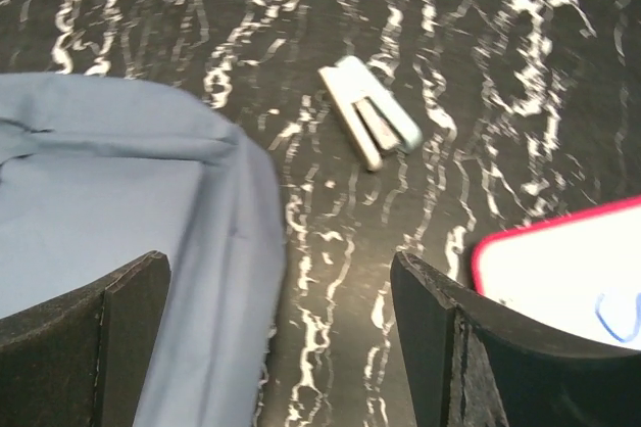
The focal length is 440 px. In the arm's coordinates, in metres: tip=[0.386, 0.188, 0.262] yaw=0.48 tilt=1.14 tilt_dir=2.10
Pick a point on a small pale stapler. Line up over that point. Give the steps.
Small pale stapler: at (371, 111)
Spot straight below the gripper: (317, 303)
Error right in the picture ≈ 0.051 m
Error up in the picture ≈ 0.164 m
Picture right, in the arm's axes = (cos(yaw), sin(yaw)) = (cos(0.48), sin(0.48)) = (0.887, 0.462)
Picture up, in the arm's axes = (-sin(yaw), cos(yaw)) = (-0.462, 0.887)
Move = error right · picture right + error up · picture up = 0.051 · (0.887, 0.462) + 0.164 · (-0.462, 0.887) = (-0.031, 0.169) m
Target = tip + move = (0.386, 0.188) + (-0.031, 0.169) = (0.355, 0.357) m
Distance to move = √((-0.031)² + 0.169²) = 0.172 m
Lined up to begin with (within 0.02 m)? 0.172 ≥ 0.02, so no
